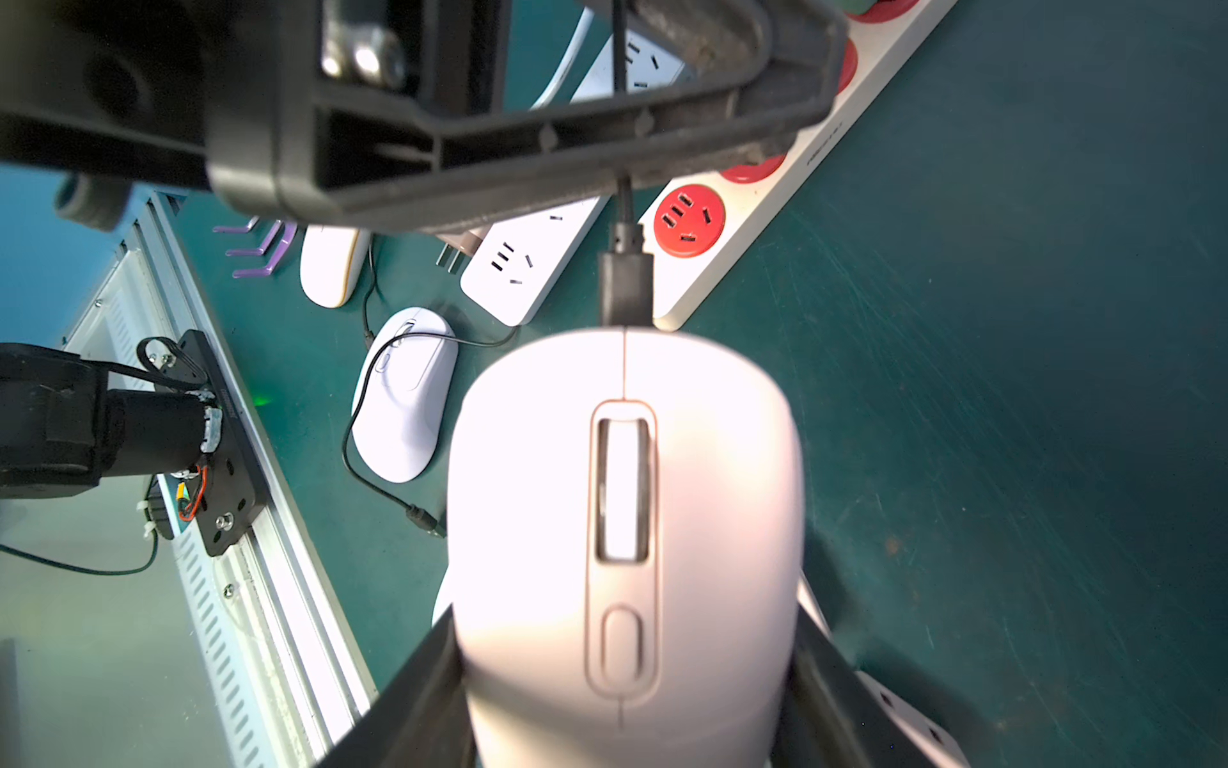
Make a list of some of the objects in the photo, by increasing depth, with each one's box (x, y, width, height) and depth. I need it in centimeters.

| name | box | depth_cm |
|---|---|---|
| white power strip | [640, 0, 316, 331] | 21.4 |
| white power strip | [460, 32, 223, 294] | 25.3 |

